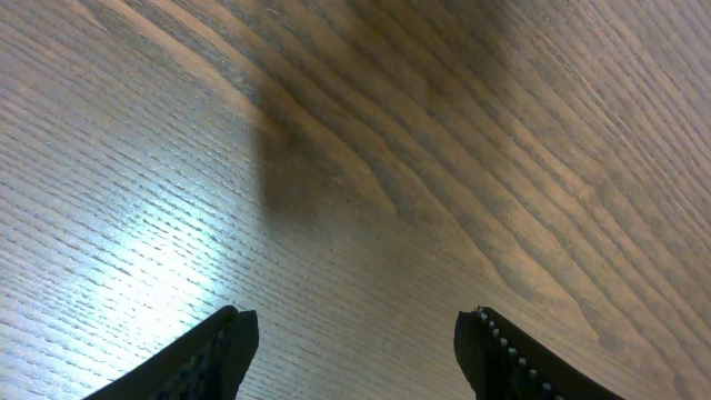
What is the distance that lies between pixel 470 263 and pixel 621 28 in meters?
0.140

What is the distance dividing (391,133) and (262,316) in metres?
0.102

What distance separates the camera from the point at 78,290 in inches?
5.76

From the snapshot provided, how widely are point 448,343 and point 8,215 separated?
0.204 m

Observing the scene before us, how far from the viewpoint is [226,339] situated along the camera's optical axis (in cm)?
8.5

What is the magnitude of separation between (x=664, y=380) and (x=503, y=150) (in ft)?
0.692

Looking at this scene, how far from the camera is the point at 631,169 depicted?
0.198 metres

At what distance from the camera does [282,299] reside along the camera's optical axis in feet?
0.549

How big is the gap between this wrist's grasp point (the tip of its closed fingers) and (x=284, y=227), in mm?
76

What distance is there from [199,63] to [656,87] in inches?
8.92

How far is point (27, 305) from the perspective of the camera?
143mm

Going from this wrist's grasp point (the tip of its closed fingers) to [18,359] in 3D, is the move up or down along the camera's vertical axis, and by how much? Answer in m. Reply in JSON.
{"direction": "down", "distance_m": 0.031}

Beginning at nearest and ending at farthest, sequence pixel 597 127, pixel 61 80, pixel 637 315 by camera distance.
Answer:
pixel 61 80, pixel 597 127, pixel 637 315

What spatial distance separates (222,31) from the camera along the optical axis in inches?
5.46

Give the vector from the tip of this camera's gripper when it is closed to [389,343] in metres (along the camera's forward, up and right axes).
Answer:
(0.091, -0.040, 0.017)

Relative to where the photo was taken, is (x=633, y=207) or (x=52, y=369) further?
(x=633, y=207)

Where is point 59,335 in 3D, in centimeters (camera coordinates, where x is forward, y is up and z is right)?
(14.8, -5.6, -12.4)

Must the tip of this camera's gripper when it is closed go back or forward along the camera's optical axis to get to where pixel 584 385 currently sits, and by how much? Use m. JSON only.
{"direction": "back", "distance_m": 0.037}

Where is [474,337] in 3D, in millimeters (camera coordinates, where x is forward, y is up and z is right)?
(93, -35, 30)

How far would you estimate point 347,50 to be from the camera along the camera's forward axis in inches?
5.93

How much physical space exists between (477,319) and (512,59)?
130mm

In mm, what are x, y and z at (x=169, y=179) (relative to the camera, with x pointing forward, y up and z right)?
(145, 9, -76)

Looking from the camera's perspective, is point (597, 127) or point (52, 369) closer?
point (52, 369)

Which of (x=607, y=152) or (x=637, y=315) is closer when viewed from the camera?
(x=607, y=152)

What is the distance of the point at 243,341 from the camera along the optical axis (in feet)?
0.329

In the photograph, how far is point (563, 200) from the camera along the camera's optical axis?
0.630 feet

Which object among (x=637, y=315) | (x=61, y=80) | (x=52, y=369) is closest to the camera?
(x=61, y=80)
